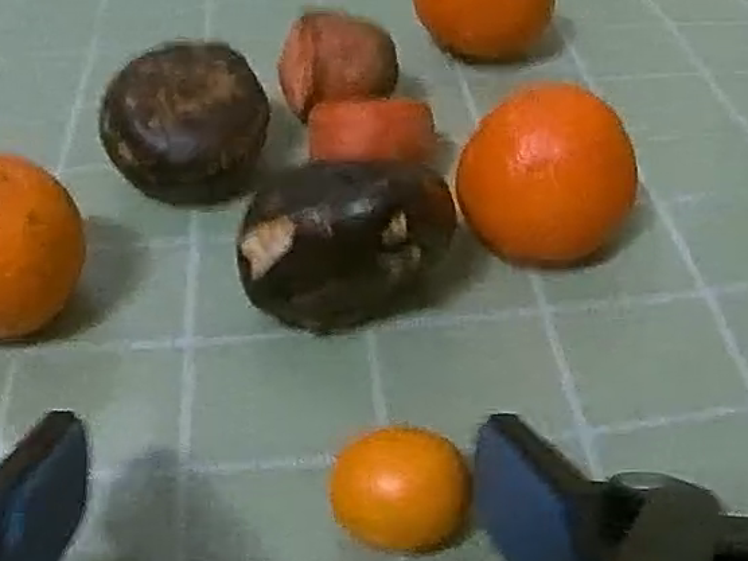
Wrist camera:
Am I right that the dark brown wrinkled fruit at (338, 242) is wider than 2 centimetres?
yes
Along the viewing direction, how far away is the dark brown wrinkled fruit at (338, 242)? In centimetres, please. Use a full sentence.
The distance between the lens and the dark brown wrinkled fruit at (338, 242) is 18.3 centimetres.
